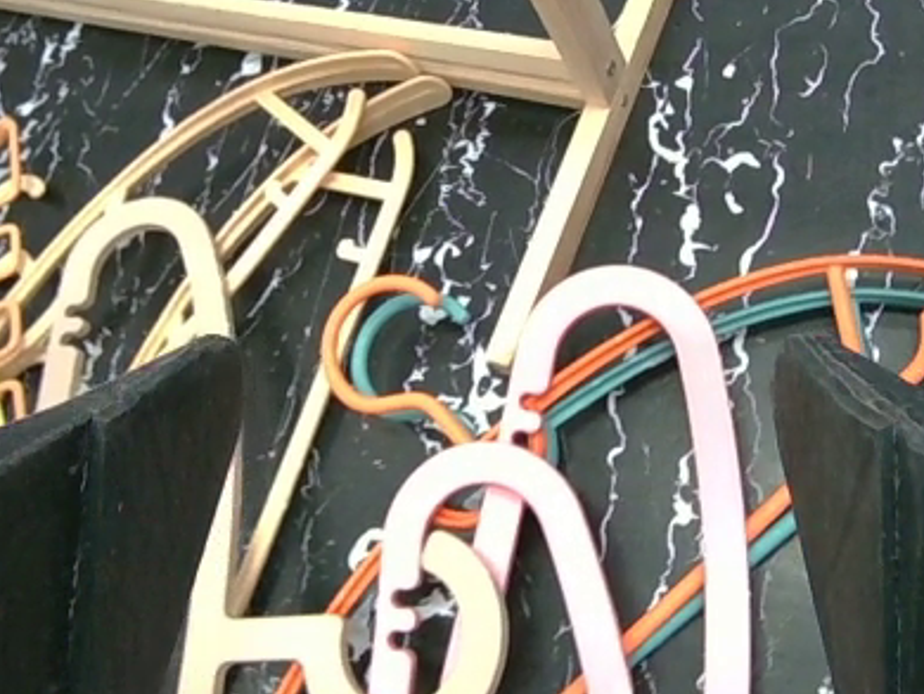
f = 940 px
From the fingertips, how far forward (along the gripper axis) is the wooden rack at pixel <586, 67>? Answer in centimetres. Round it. 23 cm from the fingertips.
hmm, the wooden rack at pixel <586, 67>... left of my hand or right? It's right for the wooden rack at pixel <586, 67>.
